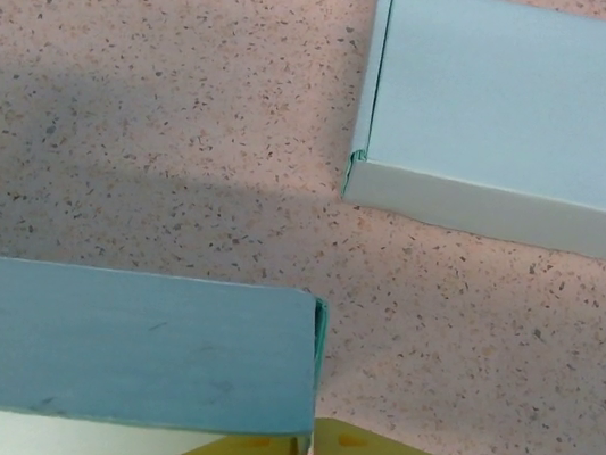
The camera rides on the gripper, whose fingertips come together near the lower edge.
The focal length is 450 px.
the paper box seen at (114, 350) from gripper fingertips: 4.3 centimetres
